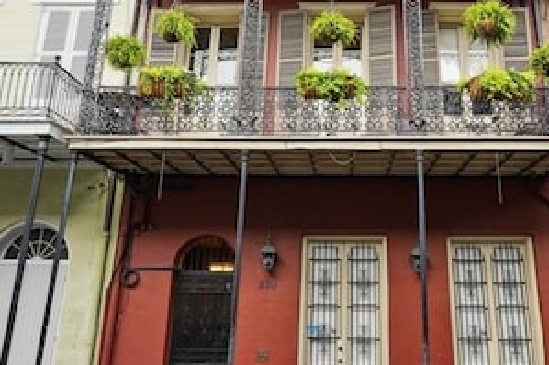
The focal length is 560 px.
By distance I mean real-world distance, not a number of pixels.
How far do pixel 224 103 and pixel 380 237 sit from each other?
3.19 m

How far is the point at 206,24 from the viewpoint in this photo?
10.1 m

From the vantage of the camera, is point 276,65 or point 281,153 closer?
point 281,153

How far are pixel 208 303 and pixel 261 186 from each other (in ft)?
6.51

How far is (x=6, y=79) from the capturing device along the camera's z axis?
10.1 metres

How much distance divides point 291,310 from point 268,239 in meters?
1.12

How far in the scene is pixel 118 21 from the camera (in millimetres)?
10248

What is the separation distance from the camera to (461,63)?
362 inches

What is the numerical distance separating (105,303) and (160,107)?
125 inches

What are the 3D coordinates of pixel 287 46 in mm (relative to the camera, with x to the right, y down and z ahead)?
(237, -2385, 9568)

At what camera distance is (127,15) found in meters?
10.2

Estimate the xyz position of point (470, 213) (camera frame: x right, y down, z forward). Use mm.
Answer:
(3100, 483, 8596)

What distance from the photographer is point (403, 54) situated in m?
9.16

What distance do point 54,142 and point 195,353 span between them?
383 centimetres

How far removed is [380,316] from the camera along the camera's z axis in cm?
861

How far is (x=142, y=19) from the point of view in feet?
33.1

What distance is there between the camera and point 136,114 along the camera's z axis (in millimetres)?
8418

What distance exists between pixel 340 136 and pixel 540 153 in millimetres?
2736

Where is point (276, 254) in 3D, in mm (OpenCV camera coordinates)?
(63, 1072, 8857)

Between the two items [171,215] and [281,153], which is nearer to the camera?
[281,153]
